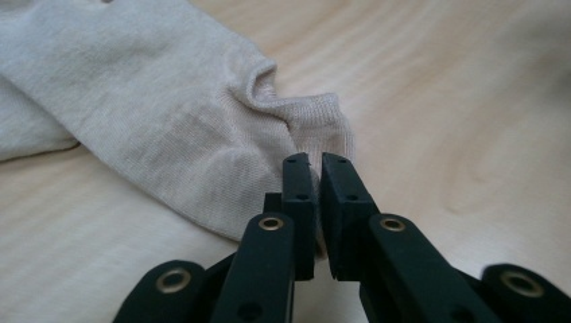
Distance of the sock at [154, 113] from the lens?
10.0 cm

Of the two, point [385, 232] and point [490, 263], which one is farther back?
Point [490, 263]

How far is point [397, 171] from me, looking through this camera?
12.7 cm

